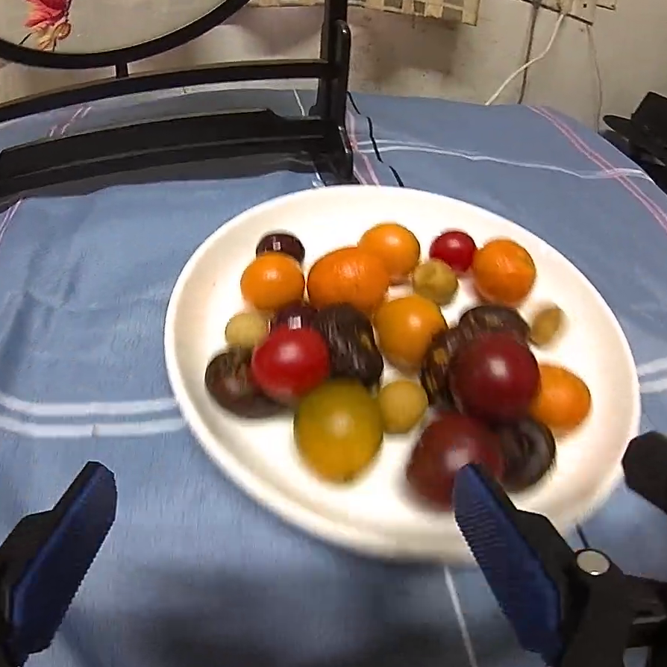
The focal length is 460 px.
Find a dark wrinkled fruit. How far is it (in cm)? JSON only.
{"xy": [233, 389], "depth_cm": 19.1}
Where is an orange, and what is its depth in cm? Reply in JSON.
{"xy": [348, 274], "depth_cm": 22.8}
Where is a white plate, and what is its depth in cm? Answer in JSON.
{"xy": [373, 516], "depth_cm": 17.4}
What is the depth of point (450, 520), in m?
0.172
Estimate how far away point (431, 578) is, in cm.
16.6
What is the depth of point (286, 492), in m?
0.171
